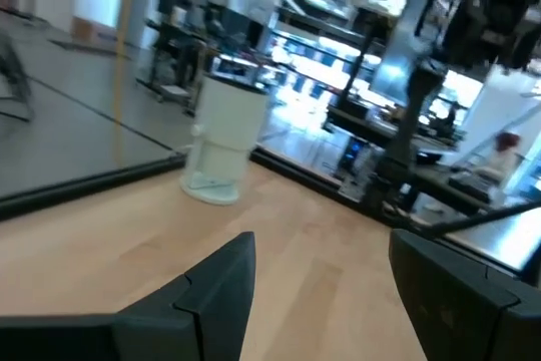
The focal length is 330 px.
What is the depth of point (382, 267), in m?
0.563
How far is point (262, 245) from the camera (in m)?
0.485
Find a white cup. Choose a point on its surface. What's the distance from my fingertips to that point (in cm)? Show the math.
Where the fingertips would meet: at (321, 240), depth ≈ 11.0 cm
White cup: at (223, 141), depth ≈ 50.3 cm
Ahead = object depth − fingertip depth = 50.3 − 11.0 = 39.3 cm
Right of the fingertips ≈ -11.4 cm
Down from the fingertips ≈ -8.4 cm
Straight-line distance = √(ahead² + right² + down²) = √(39.3² + (-11.4)² + (-8.4)²) = 41.8 cm
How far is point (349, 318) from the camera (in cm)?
40.6
